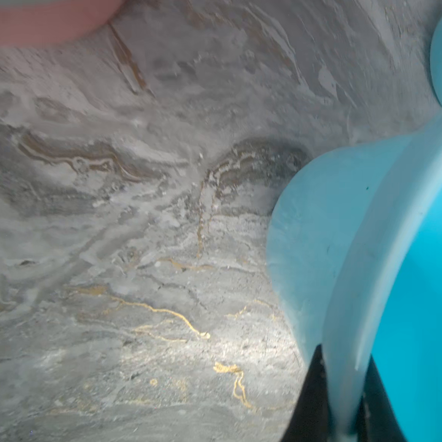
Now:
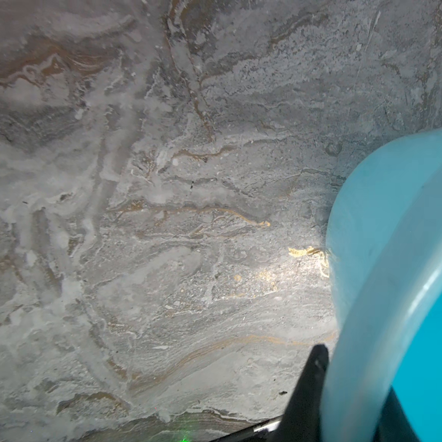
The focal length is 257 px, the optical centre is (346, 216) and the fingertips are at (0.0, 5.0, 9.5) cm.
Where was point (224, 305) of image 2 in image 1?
[123, 410]
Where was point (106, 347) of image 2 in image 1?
out of view
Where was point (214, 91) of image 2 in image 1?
[218, 224]
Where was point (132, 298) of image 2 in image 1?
[20, 384]
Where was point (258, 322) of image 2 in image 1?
[147, 436]
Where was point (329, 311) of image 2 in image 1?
[224, 434]
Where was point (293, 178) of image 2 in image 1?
[246, 303]
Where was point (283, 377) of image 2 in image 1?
out of view
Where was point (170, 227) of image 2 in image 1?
[116, 318]
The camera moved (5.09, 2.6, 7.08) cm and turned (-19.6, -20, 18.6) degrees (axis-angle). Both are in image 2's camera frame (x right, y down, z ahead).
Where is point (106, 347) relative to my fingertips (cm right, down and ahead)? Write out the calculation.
Match in image 1: out of view, so can't triangulate
Estimated depth ≈ 20.2 cm
Right of the camera ≈ -19.0 cm
Down from the camera ≈ 9.7 cm
From the fingertips = (right, down, depth) − fingertips = (-19.0, 9.7, 20.2) − (0.0, 5.0, 9.5) = (-19.0, 4.7, 10.7) cm
Is that point where the fingertips would close? no
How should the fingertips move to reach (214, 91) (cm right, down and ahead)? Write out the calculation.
Match in image 1: (218, 224)
Lens distortion: small
Without the rotation = (218, 224) rotated by (19.6, 20, -18.6) degrees = (309, 162)
Disparity in x = 309 − 214 = 95 px
Pixels from centre = 309 − 346 = -37 px
Depth = (focal length × move right − pixels from centre × move ahead) / disparity = (257 × 5.09 − (-37) × 7.08) / 95 = (1308.13 − (-261.96)) / 95 = 1570.09 / 95 = 16.5 cm
Right of the camera ≈ -8.5 cm
Down from the camera ≈ -7.6 cm
From the fingertips = (right, down, depth) − fingertips = (-8.5, -7.6, 16.5) − (0.0, 5.0, 9.5) = (-8.5, -12.6, 7.0) cm
Is that point where the fingertips would close? no
